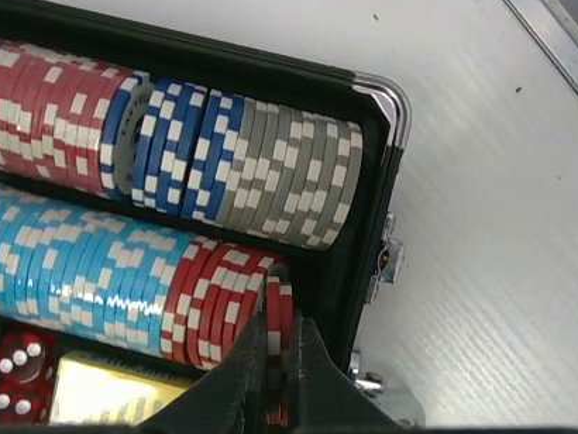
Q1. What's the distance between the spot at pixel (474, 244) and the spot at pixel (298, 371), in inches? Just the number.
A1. 4.4

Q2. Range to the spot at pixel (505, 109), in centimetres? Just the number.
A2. 19.1

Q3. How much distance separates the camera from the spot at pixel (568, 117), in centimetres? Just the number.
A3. 19.0

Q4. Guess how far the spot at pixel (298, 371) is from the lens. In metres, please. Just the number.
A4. 0.103

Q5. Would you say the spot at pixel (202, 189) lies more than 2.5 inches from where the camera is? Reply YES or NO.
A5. YES

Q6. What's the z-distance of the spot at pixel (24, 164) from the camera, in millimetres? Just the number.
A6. 164

